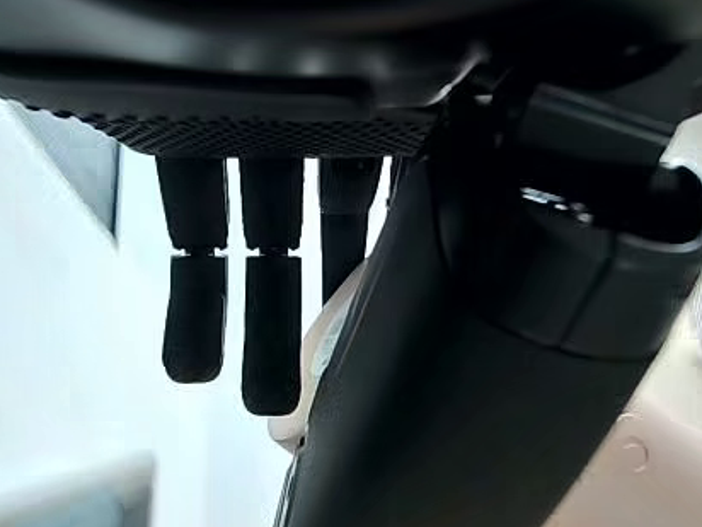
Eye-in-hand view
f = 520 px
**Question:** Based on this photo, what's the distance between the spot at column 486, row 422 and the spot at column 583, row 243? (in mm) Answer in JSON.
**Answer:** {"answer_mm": 26}

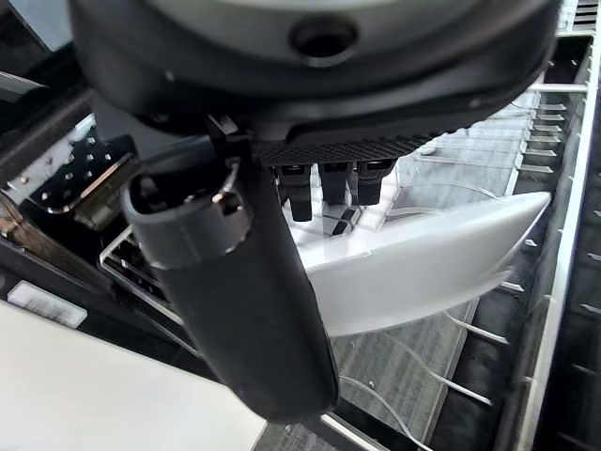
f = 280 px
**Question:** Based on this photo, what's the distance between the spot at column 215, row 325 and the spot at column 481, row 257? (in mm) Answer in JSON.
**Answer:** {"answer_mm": 135}

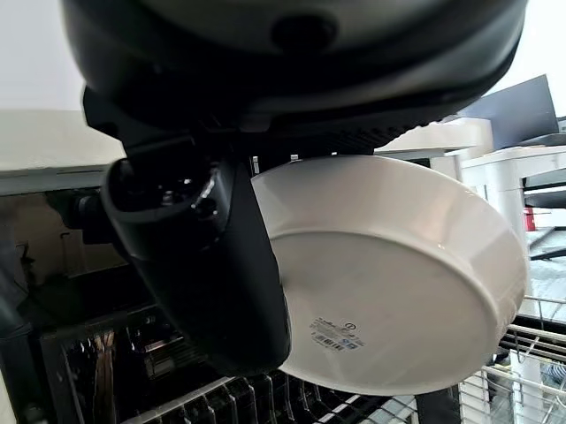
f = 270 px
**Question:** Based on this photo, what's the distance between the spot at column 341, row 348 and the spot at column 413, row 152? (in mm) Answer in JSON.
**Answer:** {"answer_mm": 332}

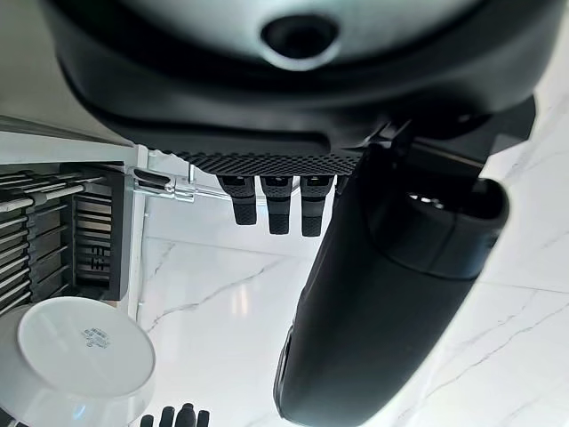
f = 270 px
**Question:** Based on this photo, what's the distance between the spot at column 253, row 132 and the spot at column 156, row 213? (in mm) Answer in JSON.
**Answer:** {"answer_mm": 603}

